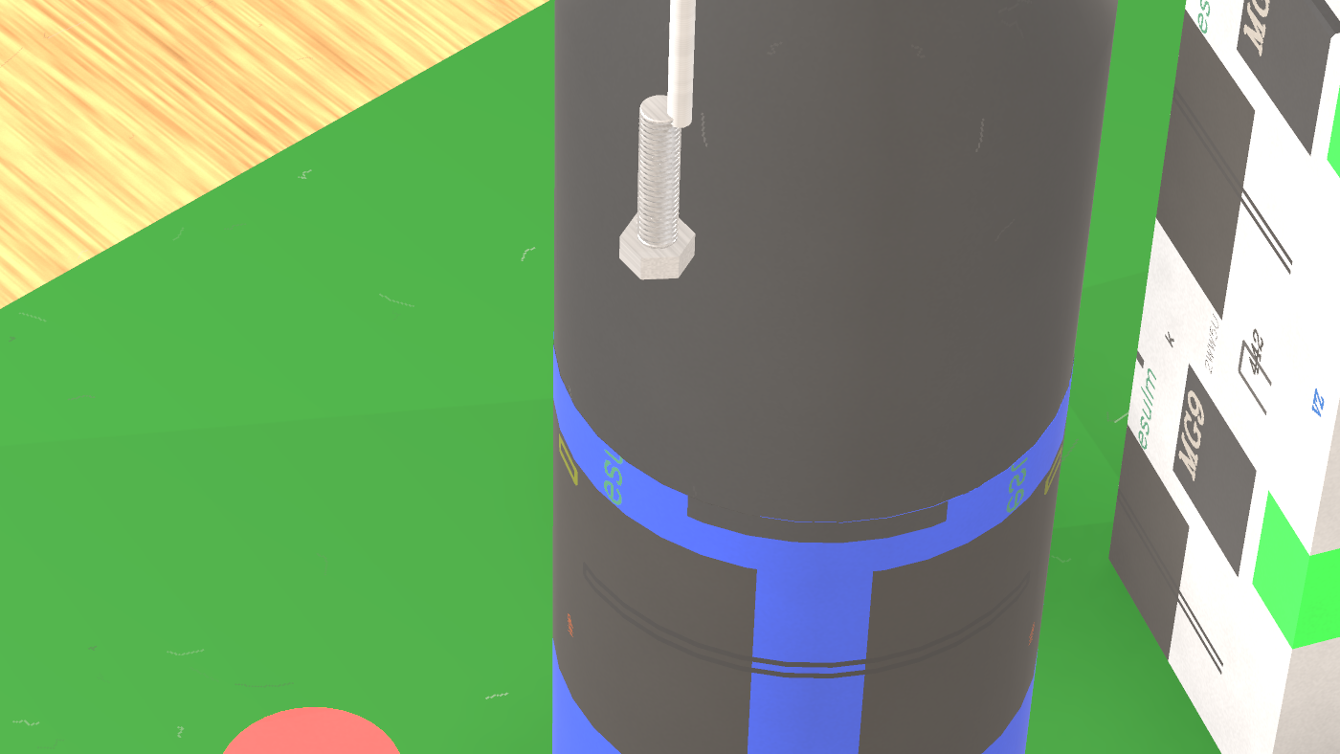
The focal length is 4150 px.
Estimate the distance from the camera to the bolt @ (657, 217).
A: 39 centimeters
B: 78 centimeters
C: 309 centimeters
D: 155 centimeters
A
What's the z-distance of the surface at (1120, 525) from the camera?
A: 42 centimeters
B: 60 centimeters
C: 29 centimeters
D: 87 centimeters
D
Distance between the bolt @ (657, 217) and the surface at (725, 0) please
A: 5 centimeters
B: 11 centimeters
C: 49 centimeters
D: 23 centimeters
D
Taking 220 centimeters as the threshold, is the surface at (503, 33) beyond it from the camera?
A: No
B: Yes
A
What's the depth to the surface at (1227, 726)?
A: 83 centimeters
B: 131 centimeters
A
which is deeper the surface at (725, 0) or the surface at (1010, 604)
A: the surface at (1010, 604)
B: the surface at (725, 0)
A
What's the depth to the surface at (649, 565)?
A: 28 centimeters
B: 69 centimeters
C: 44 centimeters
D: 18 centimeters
B
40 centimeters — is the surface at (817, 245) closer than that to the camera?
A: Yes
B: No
B
